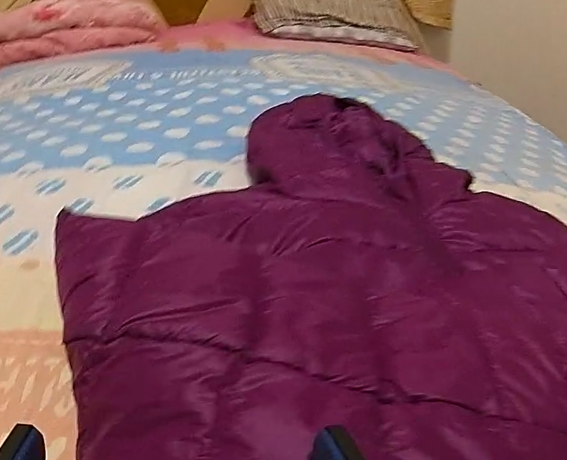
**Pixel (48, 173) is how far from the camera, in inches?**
approx. 15.1 in

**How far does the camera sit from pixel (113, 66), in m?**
approx. 0.838 m

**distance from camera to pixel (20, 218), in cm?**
approx. 31.2 cm

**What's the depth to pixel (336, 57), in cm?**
approx. 107.1 cm

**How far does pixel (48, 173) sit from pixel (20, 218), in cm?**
approx. 8.6 cm

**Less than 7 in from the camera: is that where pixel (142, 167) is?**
no

